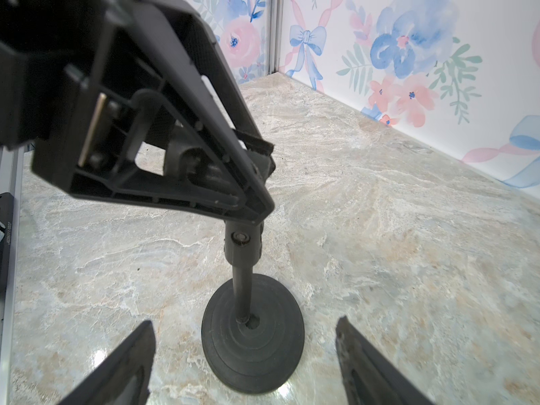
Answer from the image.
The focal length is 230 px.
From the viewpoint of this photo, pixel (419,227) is 0.366m away.
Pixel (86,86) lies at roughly 0.059m from the camera.
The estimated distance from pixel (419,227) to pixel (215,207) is 0.365m.
